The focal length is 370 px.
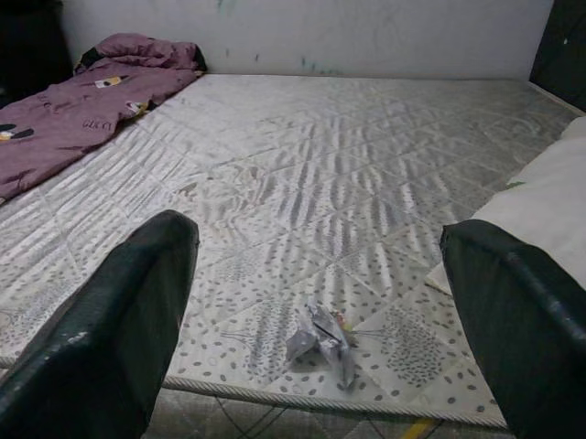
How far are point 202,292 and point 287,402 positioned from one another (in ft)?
0.605

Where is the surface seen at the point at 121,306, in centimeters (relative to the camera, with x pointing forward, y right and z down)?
(6.1, -2.8, 1.5)

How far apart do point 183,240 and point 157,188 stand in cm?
66.9

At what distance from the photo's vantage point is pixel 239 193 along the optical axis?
27.35 inches

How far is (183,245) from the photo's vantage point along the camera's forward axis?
90mm

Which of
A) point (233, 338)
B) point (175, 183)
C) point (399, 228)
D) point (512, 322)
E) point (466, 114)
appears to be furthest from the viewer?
point (466, 114)

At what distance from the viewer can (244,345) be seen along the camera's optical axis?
415 millimetres

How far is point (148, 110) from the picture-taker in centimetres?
110.5

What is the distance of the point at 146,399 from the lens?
0.233ft

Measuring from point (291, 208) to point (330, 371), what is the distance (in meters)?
0.319

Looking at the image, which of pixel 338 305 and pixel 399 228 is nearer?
pixel 338 305

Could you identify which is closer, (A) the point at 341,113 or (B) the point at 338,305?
(B) the point at 338,305

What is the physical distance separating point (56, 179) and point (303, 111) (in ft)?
2.124

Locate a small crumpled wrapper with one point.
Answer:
[323,341]

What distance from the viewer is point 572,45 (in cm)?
111.4

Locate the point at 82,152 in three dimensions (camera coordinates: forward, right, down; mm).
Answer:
(851, -480, -149)

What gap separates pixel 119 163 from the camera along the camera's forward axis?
0.815 meters

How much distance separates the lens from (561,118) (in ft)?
3.360
